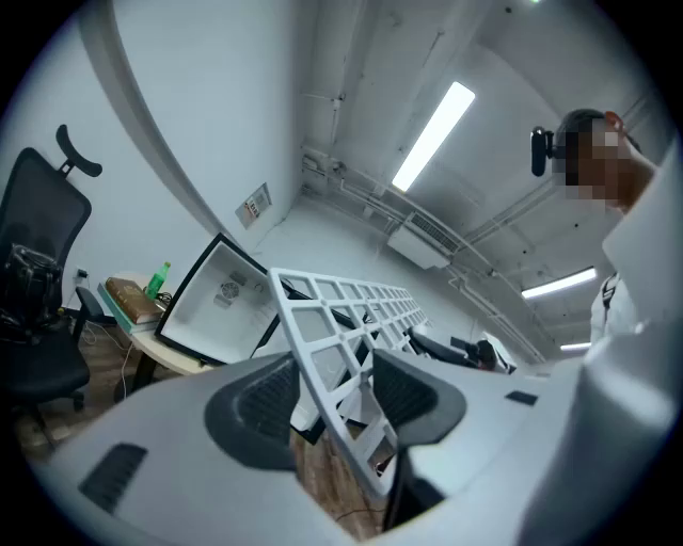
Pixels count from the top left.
1. Is it more than 0.96m from the camera to the spot at pixel x=208, y=256? Answer yes or no.
no
2. Which is closer: the spot at pixel x=465, y=247, the spot at pixel x=432, y=301?
The spot at pixel x=465, y=247, I think.
3. Compared to the spot at pixel x=422, y=204, how much farther from the lens is the spot at pixel x=301, y=201? A rough figure will do.
By about 0.6m.
4. Tell me the distance from the viewpoint to the spot at pixel x=425, y=289. A rough figure will do.
That's 2.7m.
5. Depth estimate for the spot at pixel x=388, y=192, please. A rough figure will do.
2.3m, roughly.
